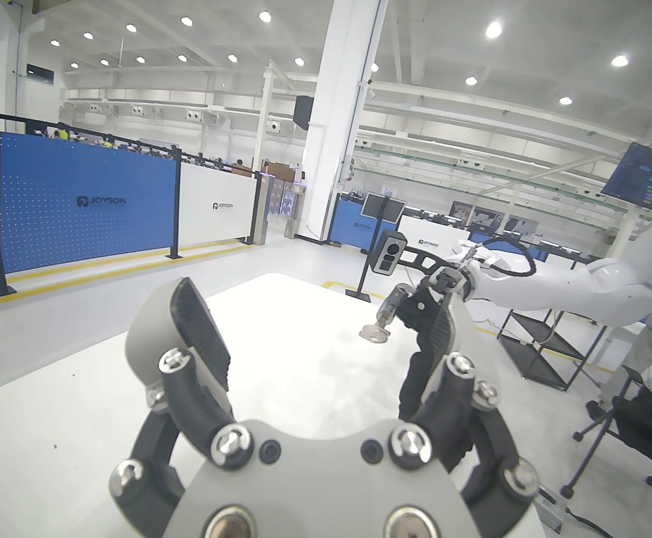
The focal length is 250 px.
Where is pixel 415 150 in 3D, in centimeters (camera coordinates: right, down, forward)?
(207.1, -287.6, 529.5)

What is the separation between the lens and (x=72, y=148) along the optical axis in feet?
5.414

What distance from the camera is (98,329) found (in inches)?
56.86

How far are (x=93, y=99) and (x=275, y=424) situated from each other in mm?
8157

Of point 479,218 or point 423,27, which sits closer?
point 423,27

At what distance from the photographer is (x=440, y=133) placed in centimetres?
514.7

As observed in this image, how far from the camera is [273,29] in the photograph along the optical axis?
4.256m

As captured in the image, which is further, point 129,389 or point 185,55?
point 185,55

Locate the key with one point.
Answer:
(375, 332)

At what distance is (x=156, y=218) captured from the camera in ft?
8.026

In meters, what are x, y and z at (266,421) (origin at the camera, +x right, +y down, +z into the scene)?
(-0.067, 0.168, 0.286)

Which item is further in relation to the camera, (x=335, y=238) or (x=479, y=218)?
(x=479, y=218)

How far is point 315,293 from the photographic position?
71.2 cm

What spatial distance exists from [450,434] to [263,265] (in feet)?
10.597

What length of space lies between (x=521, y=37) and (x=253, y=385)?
17.657 ft

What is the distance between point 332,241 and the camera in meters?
4.877

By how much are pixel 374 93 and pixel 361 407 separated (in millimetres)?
5690

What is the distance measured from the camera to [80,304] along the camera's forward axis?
1620mm
